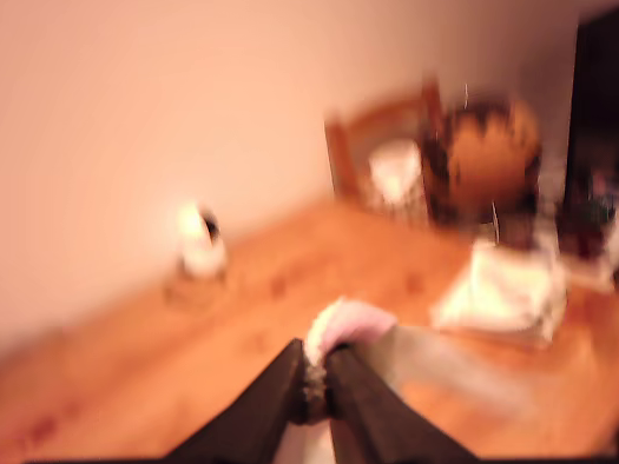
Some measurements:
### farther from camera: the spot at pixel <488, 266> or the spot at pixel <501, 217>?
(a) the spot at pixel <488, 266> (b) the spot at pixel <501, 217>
b

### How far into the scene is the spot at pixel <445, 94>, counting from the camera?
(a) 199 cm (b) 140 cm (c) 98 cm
b

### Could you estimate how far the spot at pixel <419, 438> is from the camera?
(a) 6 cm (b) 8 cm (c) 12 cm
b

